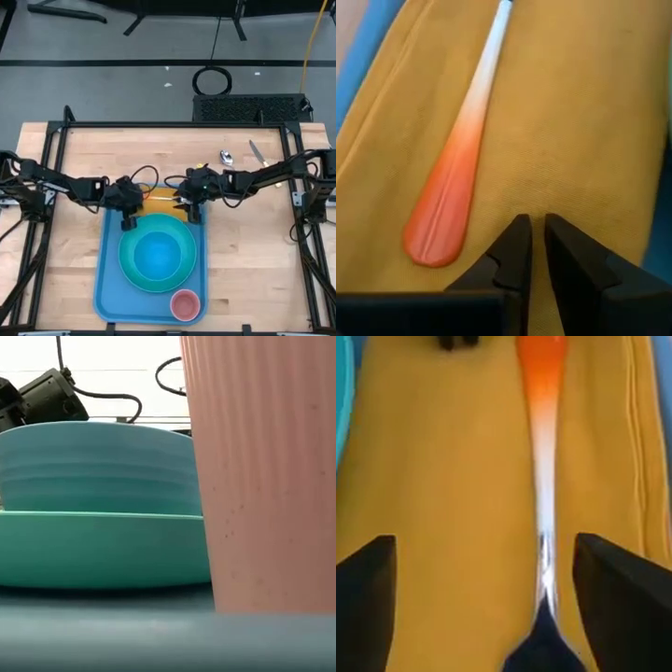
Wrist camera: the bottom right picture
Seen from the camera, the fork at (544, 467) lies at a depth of 6.8 in.
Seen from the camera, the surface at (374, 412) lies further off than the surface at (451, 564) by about 1.0 in.
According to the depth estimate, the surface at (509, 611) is 5.8 in from the camera.
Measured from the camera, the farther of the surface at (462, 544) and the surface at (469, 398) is the surface at (469, 398).
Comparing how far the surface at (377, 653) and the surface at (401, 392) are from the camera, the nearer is the surface at (377, 653).
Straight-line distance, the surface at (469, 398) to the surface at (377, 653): 4.8 in.
